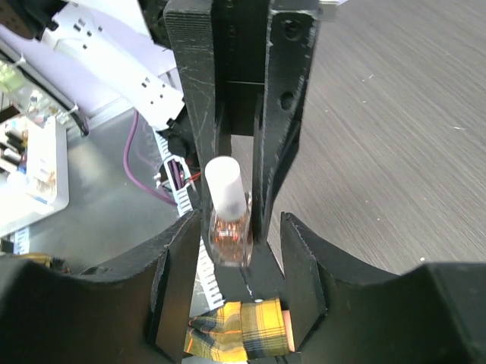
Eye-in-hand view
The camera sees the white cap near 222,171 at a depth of 5.0 inches.
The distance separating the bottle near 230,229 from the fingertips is 0.3 inches.
